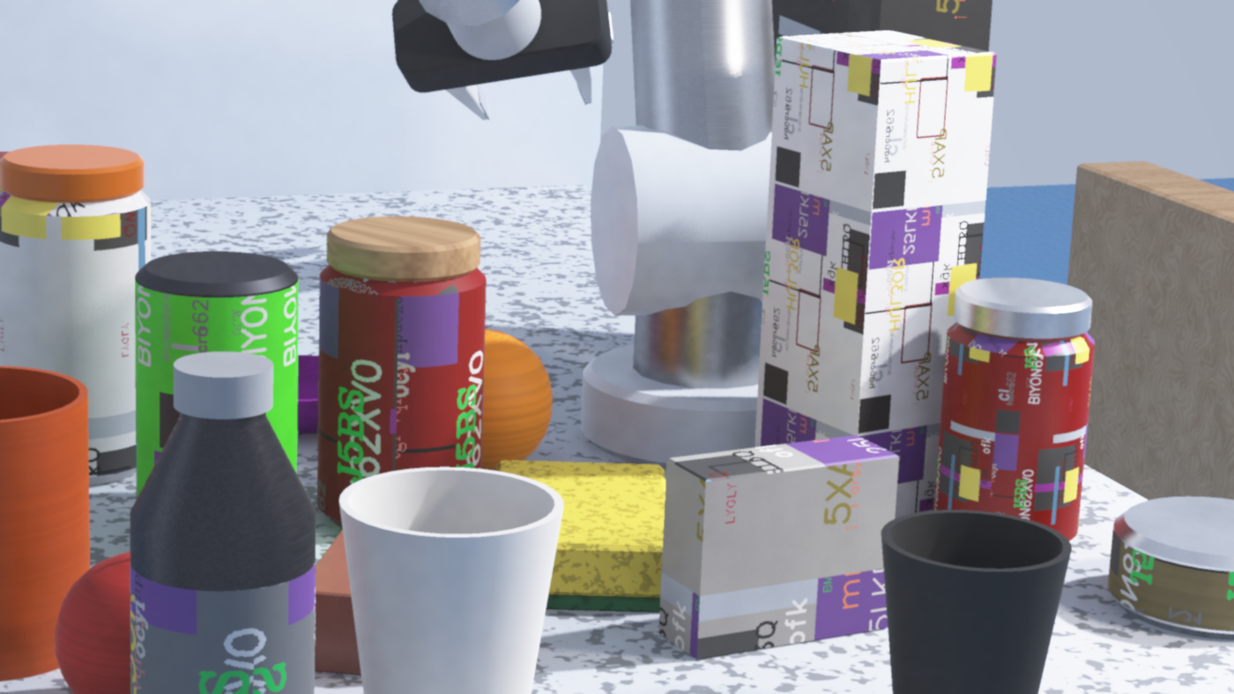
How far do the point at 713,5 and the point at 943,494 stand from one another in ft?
0.856

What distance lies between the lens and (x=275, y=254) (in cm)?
164.0

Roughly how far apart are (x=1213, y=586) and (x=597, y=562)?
0.243 m

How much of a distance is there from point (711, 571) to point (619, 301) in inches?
10.71

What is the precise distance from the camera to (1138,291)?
10.059 feet

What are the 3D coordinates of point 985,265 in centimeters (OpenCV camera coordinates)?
(77.8, -17.2, 554.0)

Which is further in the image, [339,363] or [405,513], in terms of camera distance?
[339,363]

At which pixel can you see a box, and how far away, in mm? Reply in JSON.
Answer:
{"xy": [870, 239], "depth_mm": 1125}

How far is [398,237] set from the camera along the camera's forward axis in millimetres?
1110

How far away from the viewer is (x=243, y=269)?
1.068 metres

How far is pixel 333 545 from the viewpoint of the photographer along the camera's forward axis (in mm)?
1018

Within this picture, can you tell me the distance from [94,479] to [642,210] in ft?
0.904

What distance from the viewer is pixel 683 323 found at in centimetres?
124.1

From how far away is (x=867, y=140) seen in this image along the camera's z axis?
3.668 ft

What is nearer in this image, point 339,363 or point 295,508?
point 295,508

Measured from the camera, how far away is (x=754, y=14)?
1243mm

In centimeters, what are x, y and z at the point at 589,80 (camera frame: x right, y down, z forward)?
(-1.7, -15.9, 156.3)

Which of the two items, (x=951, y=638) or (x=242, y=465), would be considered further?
(x=951, y=638)
